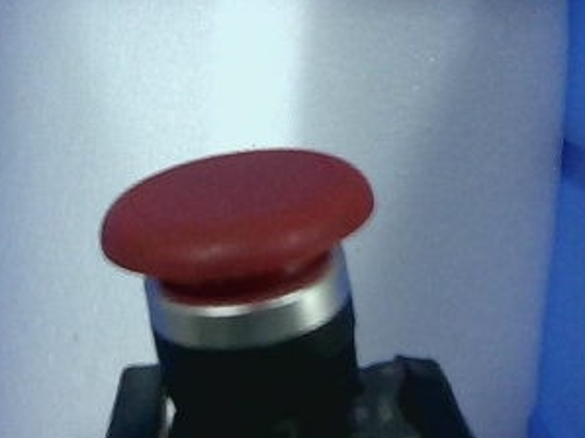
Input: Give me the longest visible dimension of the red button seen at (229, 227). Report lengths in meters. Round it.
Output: 0.04 meters.
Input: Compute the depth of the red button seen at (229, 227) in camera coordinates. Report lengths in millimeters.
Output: That's 129 millimeters.
